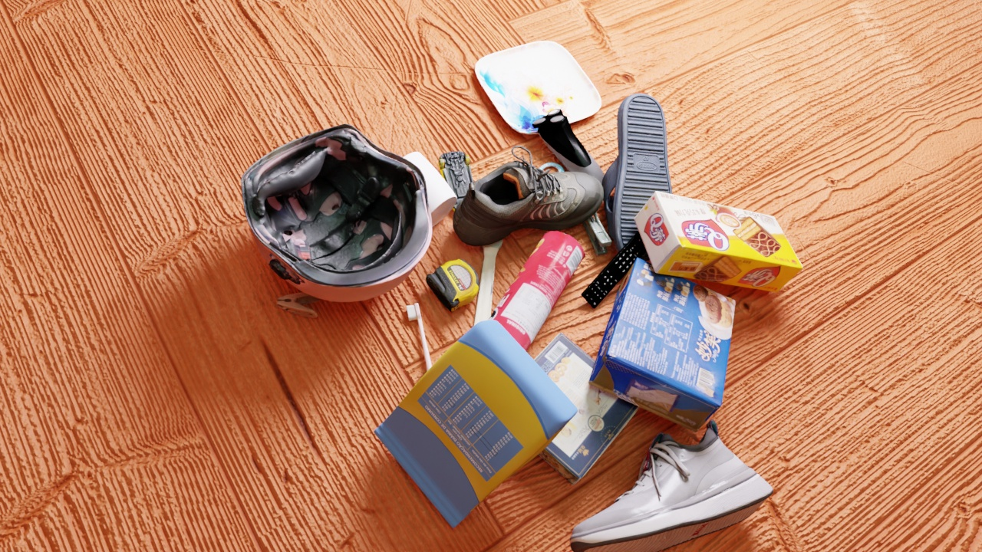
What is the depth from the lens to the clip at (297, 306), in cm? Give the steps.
Edges: (276, 301), (317, 313)
Real size across the view ≈ 5.8 cm
Size in the image = √((317 − 276)² + (313 − 301)²) = 43 px
Focal length ≈ 700 px
Depth = focal length × real size / size in the image = 700 × 5.8 / 43 = 94.4 cm
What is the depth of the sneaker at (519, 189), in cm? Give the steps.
Edges: (452, 220), (603, 190)
Real size across the view ≈ 22.3 cm
Size in the image = √((603 − 452)² + (220 − 190)²) = 154 px
Depth = focal length × real size / size in the image = 700 × 22.3 / 154 = 101.4 cm
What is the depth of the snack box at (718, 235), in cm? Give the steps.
Edges: (637, 230), (801, 262)
Real size across the view ≈ 24.4 cm
Size in the image = √((801 − 637)² + (262 − 230)²) = 167 px
Depth = focal length × real size / size in the image = 700 × 24.4 / 167 = 102.3 cm
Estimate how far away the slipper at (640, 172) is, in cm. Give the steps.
Edges: (623, 99), (636, 233)
Real size across the view ≈ 20.9 cm
Size in the image = √((636 − 623)² + (233 − 99)²) = 135 px
Depth = focal length × real size / size in the image = 700 × 20.9 / 135 = 108.4 cm
